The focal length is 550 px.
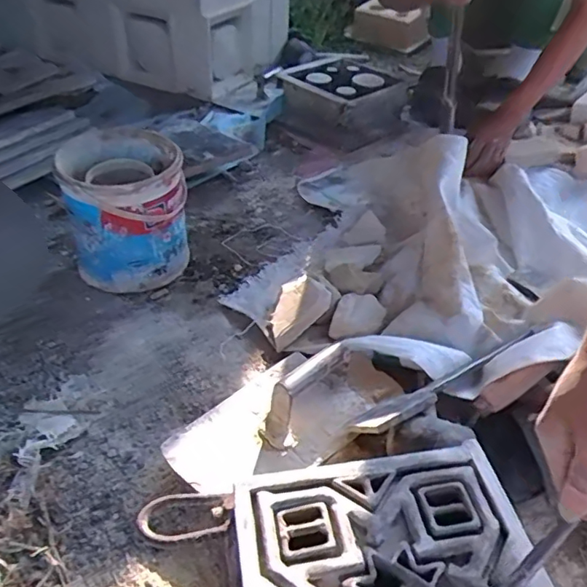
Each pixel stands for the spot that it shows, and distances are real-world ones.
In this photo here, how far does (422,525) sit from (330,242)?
574 mm

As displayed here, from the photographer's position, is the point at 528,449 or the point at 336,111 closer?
the point at 528,449

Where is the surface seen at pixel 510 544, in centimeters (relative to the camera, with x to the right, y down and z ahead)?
(17.0, 19.6, 43.2)

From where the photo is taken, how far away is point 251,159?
45.45 inches

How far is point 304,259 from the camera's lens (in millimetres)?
917

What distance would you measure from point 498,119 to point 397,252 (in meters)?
0.47

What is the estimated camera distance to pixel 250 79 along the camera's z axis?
1.49 m

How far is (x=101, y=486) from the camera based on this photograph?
1.966ft

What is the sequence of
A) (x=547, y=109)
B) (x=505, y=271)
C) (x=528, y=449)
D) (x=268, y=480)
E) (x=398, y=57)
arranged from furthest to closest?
(x=398, y=57), (x=547, y=109), (x=505, y=271), (x=528, y=449), (x=268, y=480)

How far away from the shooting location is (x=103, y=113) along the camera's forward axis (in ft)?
3.99

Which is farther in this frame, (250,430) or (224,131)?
(224,131)

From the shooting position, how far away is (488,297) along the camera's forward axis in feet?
2.88

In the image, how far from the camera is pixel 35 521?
0.56 meters

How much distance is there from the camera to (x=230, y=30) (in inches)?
51.57

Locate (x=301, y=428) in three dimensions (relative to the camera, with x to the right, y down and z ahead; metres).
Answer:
(0.009, 0.153, 0.626)

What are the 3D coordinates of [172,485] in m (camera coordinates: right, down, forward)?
(-0.131, 0.209, 0.602)

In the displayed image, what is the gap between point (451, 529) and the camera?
0.44m

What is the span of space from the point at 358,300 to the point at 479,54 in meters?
0.88

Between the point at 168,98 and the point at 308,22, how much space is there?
0.69m

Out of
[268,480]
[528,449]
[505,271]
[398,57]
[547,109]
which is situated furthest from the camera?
[398,57]

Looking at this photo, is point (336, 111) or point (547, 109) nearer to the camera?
point (336, 111)

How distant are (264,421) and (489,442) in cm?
26.0

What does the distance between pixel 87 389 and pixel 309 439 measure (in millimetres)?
295
